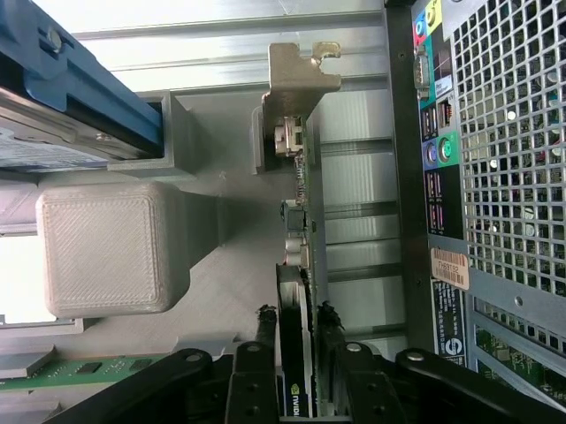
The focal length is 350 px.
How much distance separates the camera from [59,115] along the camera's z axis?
0.316ft

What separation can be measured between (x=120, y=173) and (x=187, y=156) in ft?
0.150

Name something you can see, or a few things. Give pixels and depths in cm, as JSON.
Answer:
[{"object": "gpu", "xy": [296, 375], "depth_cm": 14.0}, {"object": "hard drive", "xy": [53, 124], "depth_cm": 10.4}]

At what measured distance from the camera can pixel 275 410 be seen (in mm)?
71

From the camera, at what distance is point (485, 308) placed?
0.619 ft

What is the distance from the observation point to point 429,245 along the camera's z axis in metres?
0.202

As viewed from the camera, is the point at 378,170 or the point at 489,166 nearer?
the point at 489,166

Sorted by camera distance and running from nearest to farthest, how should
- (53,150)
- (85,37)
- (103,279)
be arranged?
(103,279) → (53,150) → (85,37)

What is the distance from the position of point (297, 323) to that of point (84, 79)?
0.112 m

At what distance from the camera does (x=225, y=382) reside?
0.095 meters

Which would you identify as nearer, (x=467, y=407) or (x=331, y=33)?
(x=467, y=407)

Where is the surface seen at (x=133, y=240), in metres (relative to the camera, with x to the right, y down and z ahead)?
(-0.030, 0.005, 0.071)

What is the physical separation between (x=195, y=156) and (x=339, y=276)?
0.382 feet

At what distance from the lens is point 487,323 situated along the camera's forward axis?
0.183 m

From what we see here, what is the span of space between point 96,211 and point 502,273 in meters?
0.148

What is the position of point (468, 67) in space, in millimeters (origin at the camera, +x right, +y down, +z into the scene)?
(82, -65, 152)

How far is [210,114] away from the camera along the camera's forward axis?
212mm

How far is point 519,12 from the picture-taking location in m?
0.120
